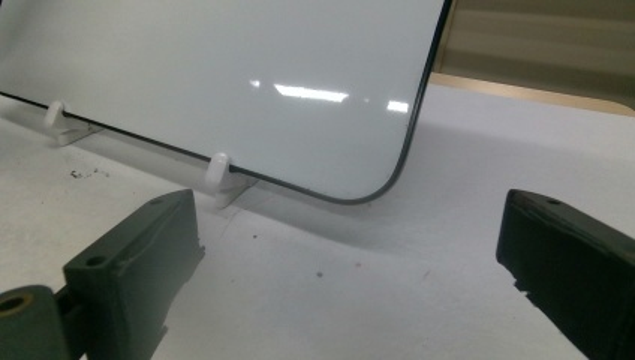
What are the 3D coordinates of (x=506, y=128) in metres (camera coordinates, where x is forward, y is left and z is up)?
(0.293, -0.173, 0.048)

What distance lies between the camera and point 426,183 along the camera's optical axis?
23.1 centimetres

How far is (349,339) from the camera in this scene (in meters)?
0.145

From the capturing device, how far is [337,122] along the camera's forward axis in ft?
0.596

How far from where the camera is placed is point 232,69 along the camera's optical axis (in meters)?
0.207

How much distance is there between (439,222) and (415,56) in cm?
10.0

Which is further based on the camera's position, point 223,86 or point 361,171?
point 223,86

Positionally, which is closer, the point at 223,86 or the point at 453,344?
the point at 453,344

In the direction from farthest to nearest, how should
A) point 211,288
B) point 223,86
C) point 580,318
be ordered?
point 223,86 > point 211,288 > point 580,318

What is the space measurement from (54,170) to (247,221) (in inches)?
6.45

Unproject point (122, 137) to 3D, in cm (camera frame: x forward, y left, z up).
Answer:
(28.0, 16.8, 3.8)

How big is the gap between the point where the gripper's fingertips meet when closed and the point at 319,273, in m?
0.073

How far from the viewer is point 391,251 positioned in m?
0.184

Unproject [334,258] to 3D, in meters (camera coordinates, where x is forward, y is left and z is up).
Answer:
(0.180, -0.010, -0.043)

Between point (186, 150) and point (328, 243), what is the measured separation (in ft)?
0.367

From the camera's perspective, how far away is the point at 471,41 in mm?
1062

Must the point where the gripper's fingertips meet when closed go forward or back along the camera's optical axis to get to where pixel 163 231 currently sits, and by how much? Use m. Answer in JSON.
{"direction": "back", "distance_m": 0.040}

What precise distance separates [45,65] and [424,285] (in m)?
0.337

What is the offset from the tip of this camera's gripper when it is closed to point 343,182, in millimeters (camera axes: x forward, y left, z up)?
(65, -6, 7)

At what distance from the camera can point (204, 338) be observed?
0.145 meters

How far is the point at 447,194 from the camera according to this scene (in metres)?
0.223

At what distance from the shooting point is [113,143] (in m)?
0.273

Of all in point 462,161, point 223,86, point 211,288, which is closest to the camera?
point 211,288

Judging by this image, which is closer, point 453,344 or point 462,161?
point 453,344

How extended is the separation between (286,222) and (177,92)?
0.383ft

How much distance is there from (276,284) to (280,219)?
47 millimetres

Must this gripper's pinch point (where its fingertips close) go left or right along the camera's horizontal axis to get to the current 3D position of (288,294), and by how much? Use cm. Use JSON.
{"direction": "left", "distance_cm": 2.3}
